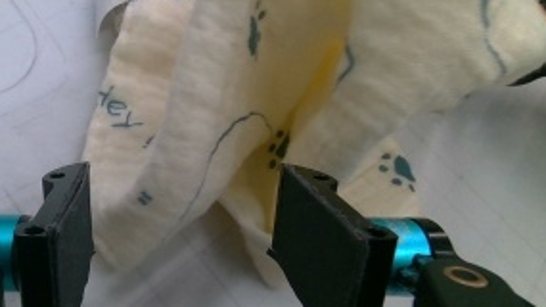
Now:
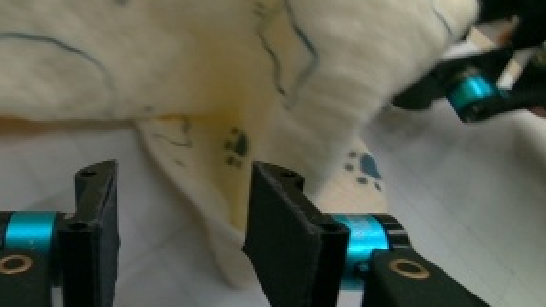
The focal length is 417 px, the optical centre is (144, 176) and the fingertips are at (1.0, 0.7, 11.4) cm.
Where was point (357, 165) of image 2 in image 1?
[391, 167]
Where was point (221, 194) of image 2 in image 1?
[254, 199]
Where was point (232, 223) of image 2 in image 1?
[265, 227]
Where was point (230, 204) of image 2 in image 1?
[265, 208]
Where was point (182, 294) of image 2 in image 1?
[226, 297]
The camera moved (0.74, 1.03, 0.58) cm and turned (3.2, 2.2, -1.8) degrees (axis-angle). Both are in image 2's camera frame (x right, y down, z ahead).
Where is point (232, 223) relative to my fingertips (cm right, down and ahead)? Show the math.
Match in image 1: (265, 227)
Lens distortion: small
Corrected for the turn = (265, 227) rotated by (-3.2, -2.2, 1.8) degrees = (247, 254)
Disparity in y = 254 − 223 = 31 px
Pixels from centre = 254 − 176 = 78 px
Depth = (focal length × move down − pixels from centre × move ahead) ÷ disparity = (417 × 1.03 − 78 × 0.58) ÷ 31 = (429.51 − 45.24) ÷ 31 = 384.27 ÷ 31 = 12.4 cm
Right of the camera = (x − centre x) × depth ÷ focal length = (232 − 144) × 12.4 ÷ 417 = 2.6 cm
Down from the camera = (y − centre y) × depth ÷ focal length = (223 − 176) × 12.4 ÷ 417 = 1.4 cm
Offset = (right, down, depth) − fingertips = (2.6, 1.4, 12.4) − (1.0, 0.7, 11.4) = (1.6, 0.7, 1.0) cm
Would closing now pinch that exact spot? maybe
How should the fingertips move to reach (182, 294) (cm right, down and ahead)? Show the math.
Match in image 1: (226, 297)
Lens distortion: small
Corrected for the turn = (226, 297) rotated by (-3.2, -2.2, 1.8) degrees = (207, 324)
Disparity in y = 324 − 294 = 30 px
Pixels from centre = 324 − 176 = 148 px
Depth = (focal length × move down − pixels from centre × move ahead) ÷ disparity = (417 × 1.03 − 148 × 0.58) ÷ 30 = (429.51 − 85.84) ÷ 30 = 343.67 ÷ 30 = 11.5 cm
Right of the camera = (x − centre x) × depth ÷ focal length = (182 − 144) × 11.5 ÷ 417 = 1.0 cm
Down from the camera = (y − centre y) × depth ÷ focal length = (294 − 176) × 11.5 ÷ 417 = 3.3 cm
Offset = (right, down, depth) − fingertips = (1.0, 3.3, 11.5) − (1.0, 0.7, 11.4) = (0.0, 2.6, 0.1) cm
Would closing now pinch that exact spot? no
